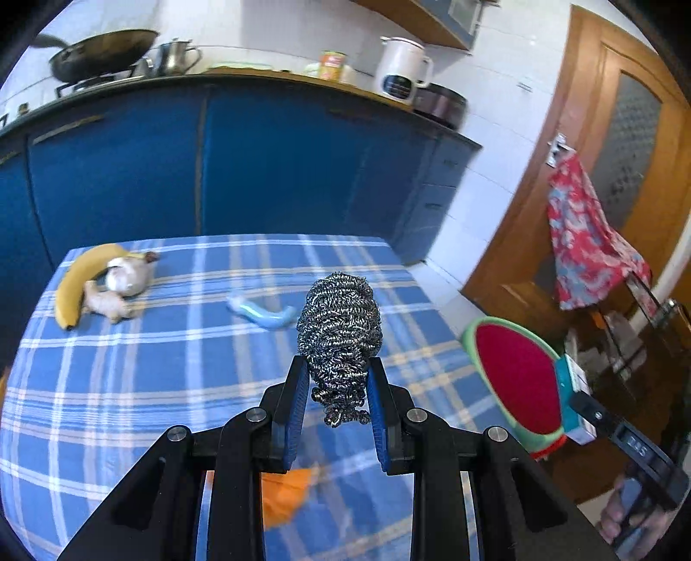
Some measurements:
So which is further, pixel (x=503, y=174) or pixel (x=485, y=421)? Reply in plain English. I'd go with pixel (x=503, y=174).
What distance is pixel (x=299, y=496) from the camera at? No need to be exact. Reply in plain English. It's roughly 14cm from the lens.
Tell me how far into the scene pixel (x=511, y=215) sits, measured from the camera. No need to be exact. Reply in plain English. 105cm or so.
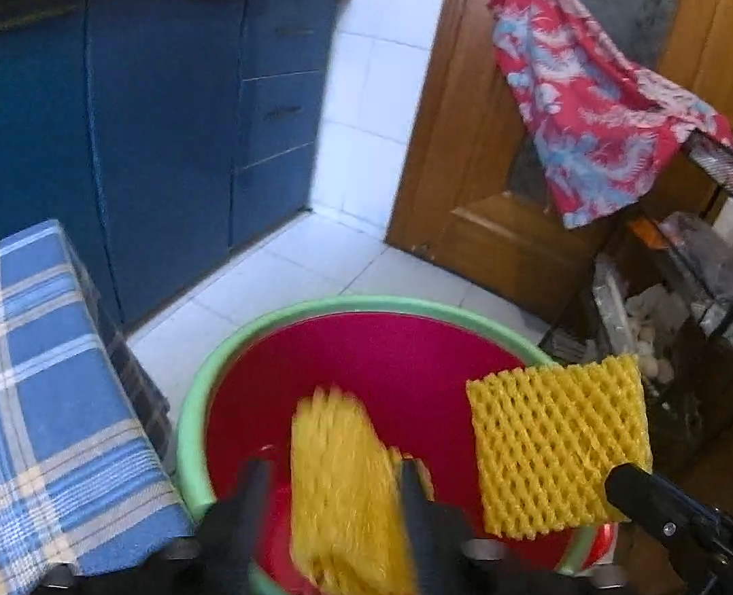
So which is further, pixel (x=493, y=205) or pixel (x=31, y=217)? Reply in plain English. I'd go with pixel (x=493, y=205).
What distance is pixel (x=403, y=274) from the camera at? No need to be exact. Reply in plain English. It's roughly 127cm from the lens.
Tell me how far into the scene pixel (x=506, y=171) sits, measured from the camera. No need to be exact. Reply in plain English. 106cm or so.
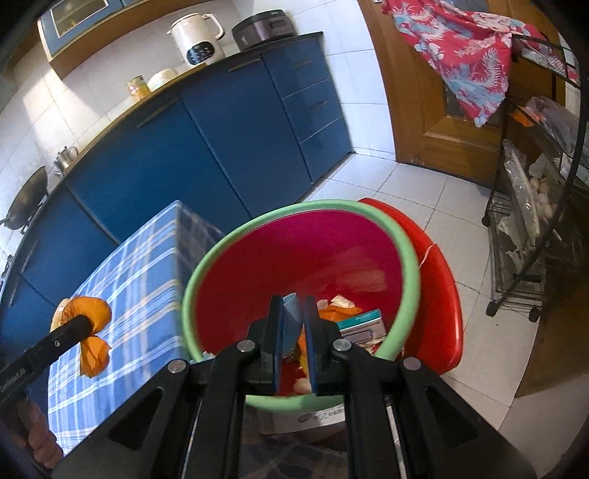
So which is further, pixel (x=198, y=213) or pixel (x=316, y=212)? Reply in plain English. I'd go with pixel (x=198, y=213).
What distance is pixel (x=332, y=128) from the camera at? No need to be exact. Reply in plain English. It's roughly 111cm from the lens.
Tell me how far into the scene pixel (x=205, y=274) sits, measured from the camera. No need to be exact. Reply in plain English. 26cm or so.
